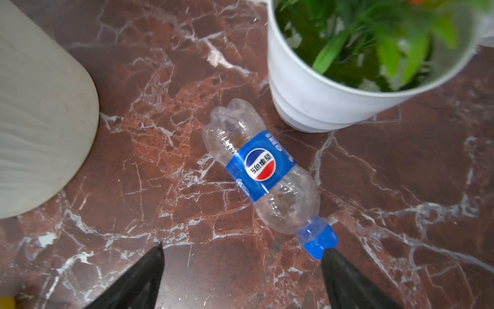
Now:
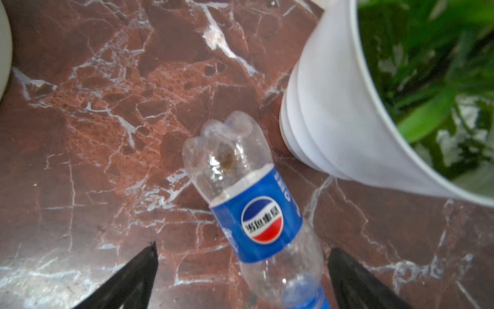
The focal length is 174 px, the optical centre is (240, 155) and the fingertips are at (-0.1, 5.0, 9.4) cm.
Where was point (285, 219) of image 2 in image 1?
[277, 161]
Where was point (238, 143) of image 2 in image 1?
[238, 119]
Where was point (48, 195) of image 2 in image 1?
[126, 185]
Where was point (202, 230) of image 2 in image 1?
[227, 196]
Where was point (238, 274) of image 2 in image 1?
[260, 227]
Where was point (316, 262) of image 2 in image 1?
[310, 195]
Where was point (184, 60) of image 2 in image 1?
[197, 79]
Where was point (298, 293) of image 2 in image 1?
[299, 218]
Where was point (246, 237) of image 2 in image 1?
[251, 179]
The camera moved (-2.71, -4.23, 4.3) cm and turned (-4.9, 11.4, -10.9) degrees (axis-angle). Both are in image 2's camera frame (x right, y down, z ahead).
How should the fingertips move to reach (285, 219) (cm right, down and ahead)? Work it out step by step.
Same point in image 1: (277, 161)
Lens distortion: small
Without the rotation = (277, 161) rotated by (4.9, -11.4, 10.9) degrees = (242, 150)
Shift in y = 150 - 219 = -69 px
Pixels from centre = 150 - 155 = -5 px
Depth = (focal length · move down - pixels from centre · move ahead) / shift = (174 · (-4.23) - (-5) · 4.3) / (-69) = (-736.02 - (-21.5)) / (-69) = -714.52 / (-69) = 10.4 cm
Right of the camera ≈ 2.7 cm
Down from the camera ≈ 3.5 cm
Offset = (right, down, depth) - fingertips = (2.7, 3.5, 10.4) - (-0.1, 5.0, 9.4) = (2.8, -1.5, 1.0) cm
Would the fingertips close on that exact spot? maybe
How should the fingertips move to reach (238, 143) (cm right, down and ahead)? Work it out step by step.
Same point in image 1: (238, 119)
Lens distortion: small
Without the rotation = (238, 119) rotated by (4.9, -11.4, 10.9) degrees = (211, 99)
Shift in y = 99 - 143 = -44 px
Pixels from centre = 99 - 155 = -56 px
Depth = (focal length · move down - pixels from centre · move ahead) / shift = (174 · (-4.23) - (-56) · 4.3) / (-44) = (-736.02 - (-240.8)) / (-44) = -495.22 / (-44) = 11.3 cm
Right of the camera = (x - centre x) · depth / focal length = (238 - 240) · 11.3 / 174 = -0.1 cm
Down from the camera = (y - centre y) · depth / focal length = (143 - 155) · 11.3 / 174 = -0.8 cm
Offset = (right, down, depth) - fingertips = (-0.1, -0.8, 11.3) - (-0.1, 5.0, 9.4) = (0.0, -5.8, 1.9) cm
Would the fingertips close on that exact spot? no
